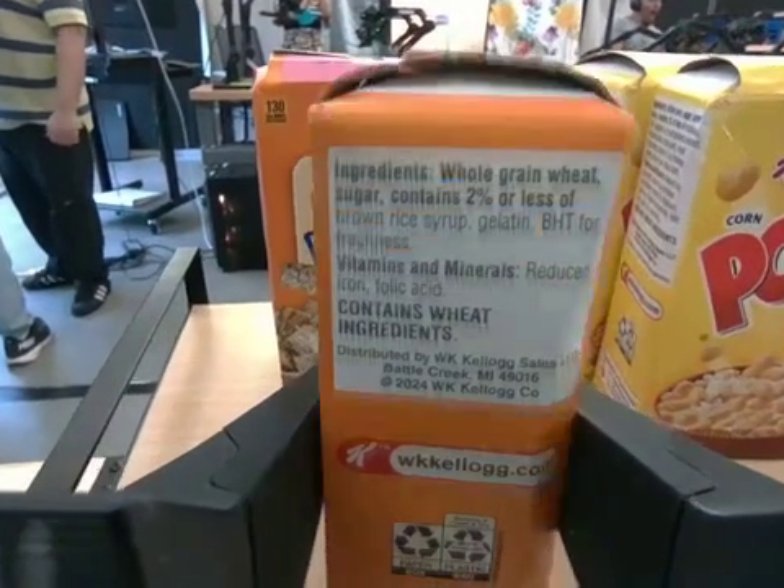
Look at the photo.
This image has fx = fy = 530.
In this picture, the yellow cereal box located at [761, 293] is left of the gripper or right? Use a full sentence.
From the hand's current position, the yellow cereal box located at [761, 293] is to the right.
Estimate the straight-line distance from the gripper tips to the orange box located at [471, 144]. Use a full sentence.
From the fingertips, the distance to the orange box located at [471, 144] comes to 0.059 m.
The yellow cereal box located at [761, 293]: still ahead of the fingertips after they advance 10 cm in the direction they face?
nope
